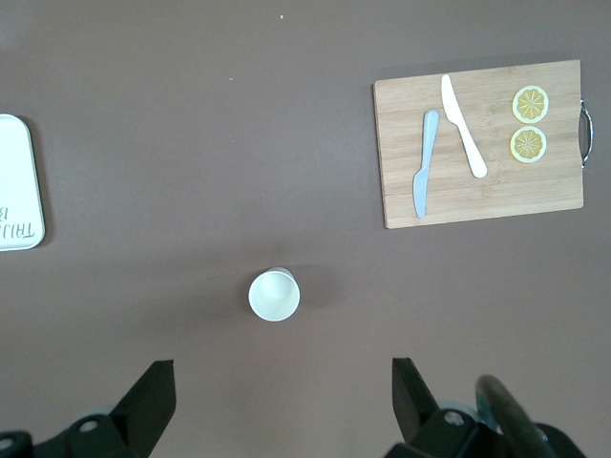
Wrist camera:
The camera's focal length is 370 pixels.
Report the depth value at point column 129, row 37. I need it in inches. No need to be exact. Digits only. 23
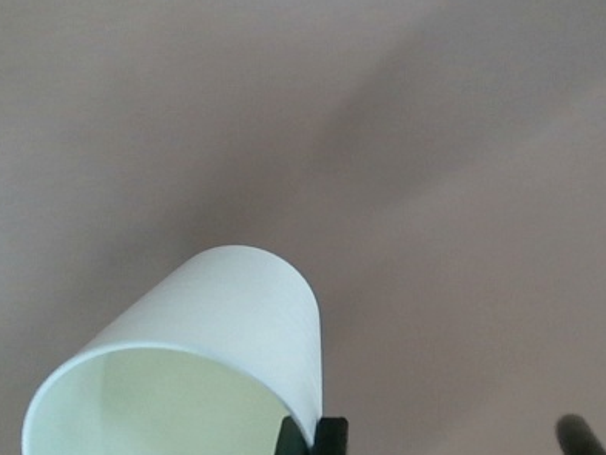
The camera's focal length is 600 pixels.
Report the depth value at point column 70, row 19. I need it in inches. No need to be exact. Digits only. 11
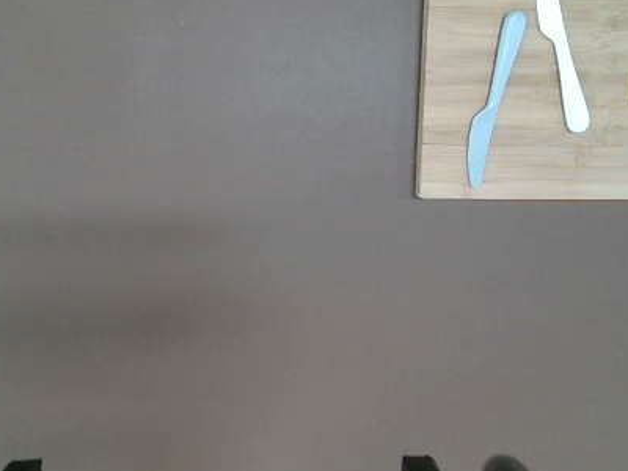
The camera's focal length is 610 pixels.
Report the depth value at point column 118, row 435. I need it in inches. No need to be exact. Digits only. 26
